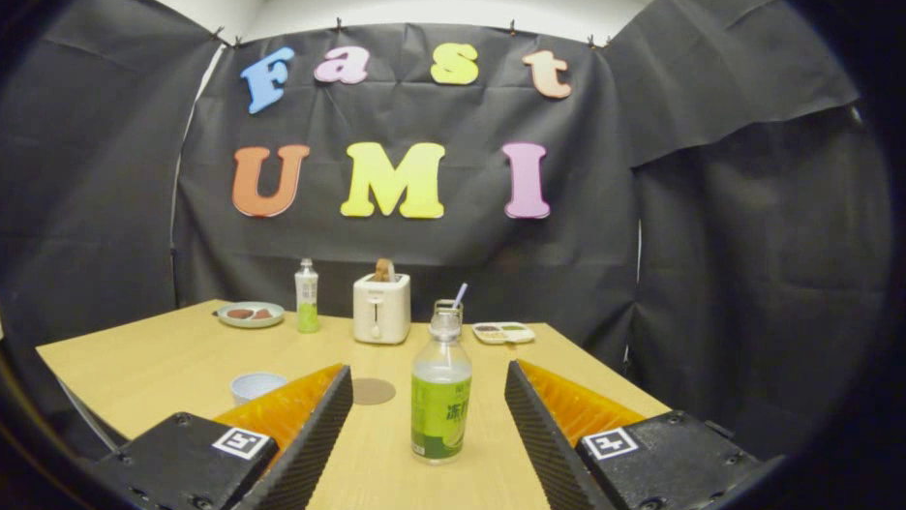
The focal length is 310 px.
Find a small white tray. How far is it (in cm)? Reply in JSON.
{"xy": [504, 331], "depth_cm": 77.5}
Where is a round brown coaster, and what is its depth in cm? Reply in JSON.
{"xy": [375, 390], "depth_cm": 45.1}
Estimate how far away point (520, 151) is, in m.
1.023
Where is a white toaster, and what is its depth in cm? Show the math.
Location: (381, 308)
Opposite edges: (353, 309), (409, 309)
Size in the image = 409 − 353 = 56 px
Actual size ≈ 13.3 cm
Distance = focal length × actual size ÷ size in the image = 310 × 13.3 ÷ 56 = 73.6 cm
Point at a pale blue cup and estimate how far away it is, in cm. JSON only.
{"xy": [255, 385], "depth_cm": 28.5}
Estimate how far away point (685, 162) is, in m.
0.705
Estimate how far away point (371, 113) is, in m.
1.034
